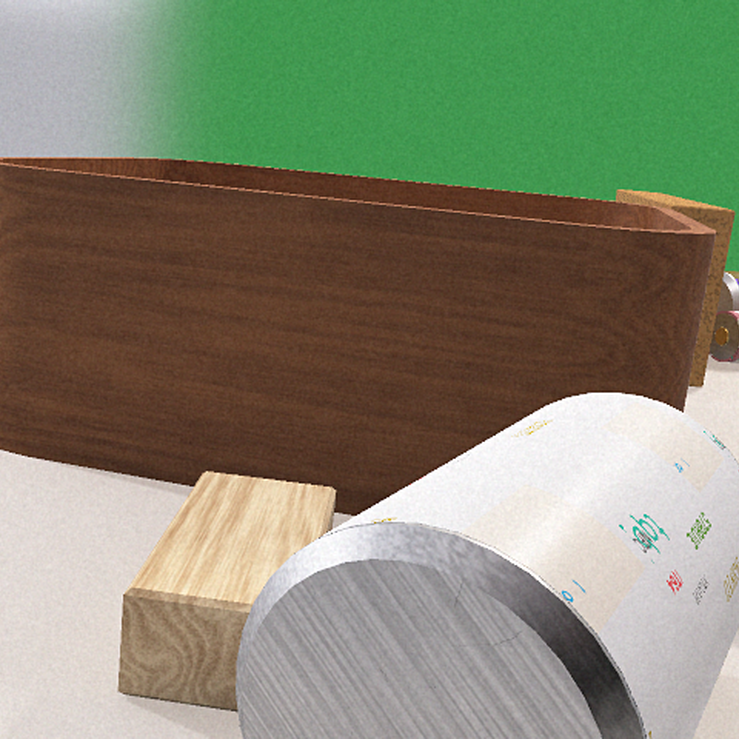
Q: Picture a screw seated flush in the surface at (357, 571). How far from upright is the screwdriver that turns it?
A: 90°
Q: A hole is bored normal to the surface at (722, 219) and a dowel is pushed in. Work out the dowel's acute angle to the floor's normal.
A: 89°
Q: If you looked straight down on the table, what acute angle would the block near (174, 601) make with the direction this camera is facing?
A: 1°
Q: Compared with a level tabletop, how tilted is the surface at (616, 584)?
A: 37°
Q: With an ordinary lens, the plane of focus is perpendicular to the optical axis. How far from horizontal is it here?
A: 77°
